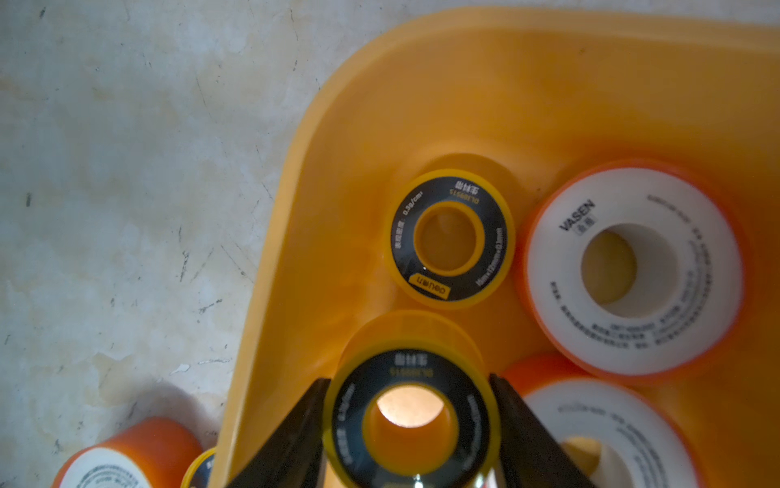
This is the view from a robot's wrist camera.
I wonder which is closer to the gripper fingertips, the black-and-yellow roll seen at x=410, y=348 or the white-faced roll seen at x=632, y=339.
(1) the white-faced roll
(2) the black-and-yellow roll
(2)

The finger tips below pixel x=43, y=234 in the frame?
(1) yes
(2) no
(1)

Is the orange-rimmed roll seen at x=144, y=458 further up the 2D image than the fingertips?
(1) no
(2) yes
(1)

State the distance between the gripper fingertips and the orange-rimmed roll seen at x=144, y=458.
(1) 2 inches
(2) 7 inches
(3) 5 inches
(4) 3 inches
(3)

